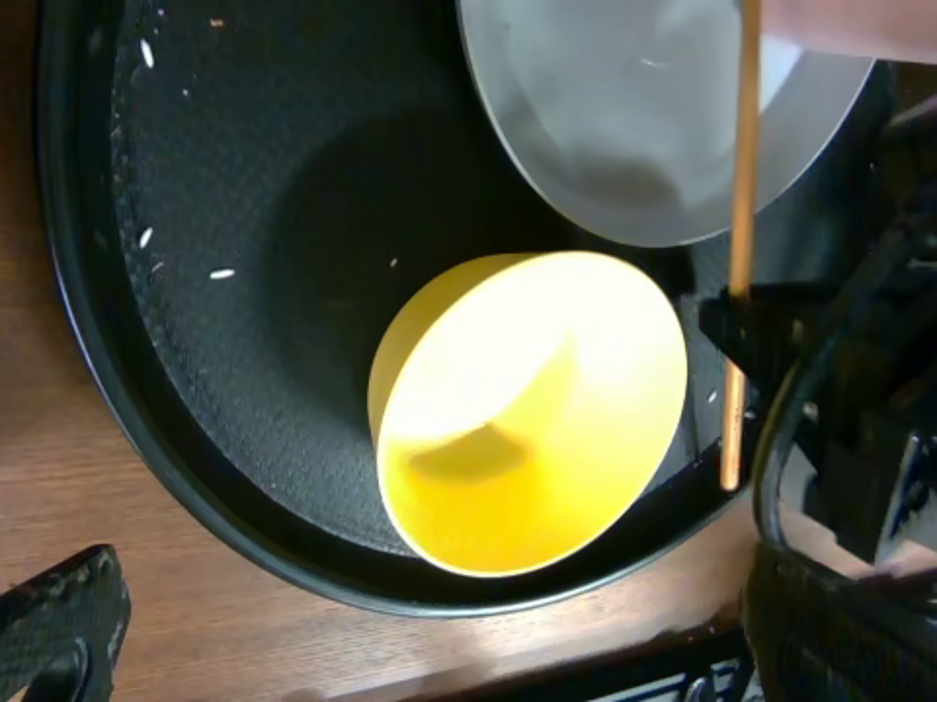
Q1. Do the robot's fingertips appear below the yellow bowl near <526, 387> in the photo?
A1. yes

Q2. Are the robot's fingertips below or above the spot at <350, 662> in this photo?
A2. above

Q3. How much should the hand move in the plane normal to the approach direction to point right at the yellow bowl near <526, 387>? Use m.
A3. 0.036m to the right and 0.054m down

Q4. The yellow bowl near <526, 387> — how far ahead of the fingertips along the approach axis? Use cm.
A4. 15.6cm

